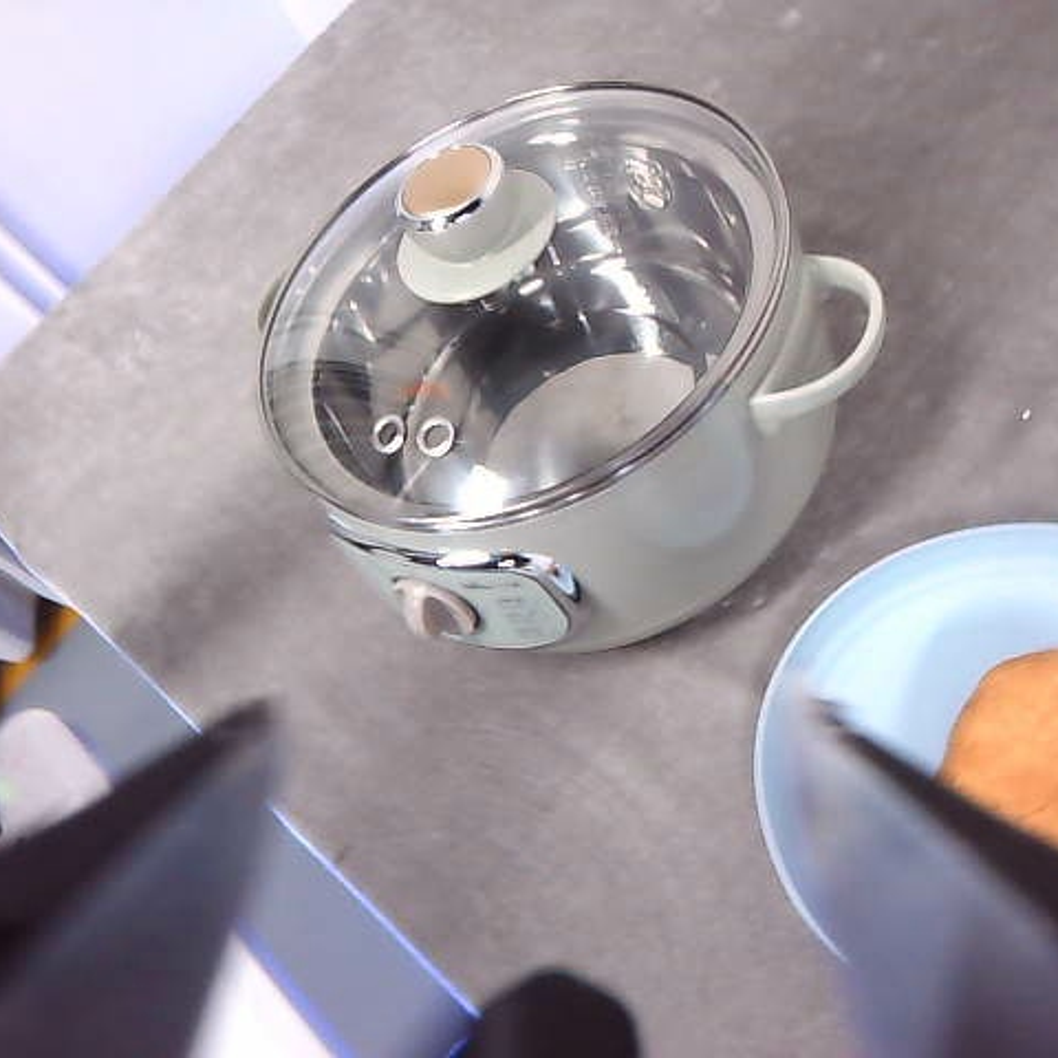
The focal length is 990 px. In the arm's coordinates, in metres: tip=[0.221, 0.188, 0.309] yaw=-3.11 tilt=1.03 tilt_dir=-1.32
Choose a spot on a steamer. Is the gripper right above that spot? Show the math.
Steamer: at (697, 505)
Going straight down, the gripper lands at: (797, 1055)
Offset right in the image ≈ -0.002 m
Offset up in the image ≈ 0.177 m
Image right, in the arm's axes = (cos(yaw), sin(yaw)) = (cos(-3.11), sin(-3.11)) = (-1.000, -0.032)
Image up, in the arm's axes = (-sin(yaw), cos(yaw)) = (0.032, -1.000)
Move = offset right * image right + offset up * image up = -0.002 * (-1.000, -0.032) + 0.177 * (0.032, -1.000) = (0.008, -0.177) m
New position = tip + move = (0.221, 0.188) + (0.008, -0.177) = (0.229, 0.011) m
Distance to move = sqrt(0.008^2 + (-0.177)^2) = 0.177 m
Lined up (within 0.02 m)? 0.177 >= 0.02, so no
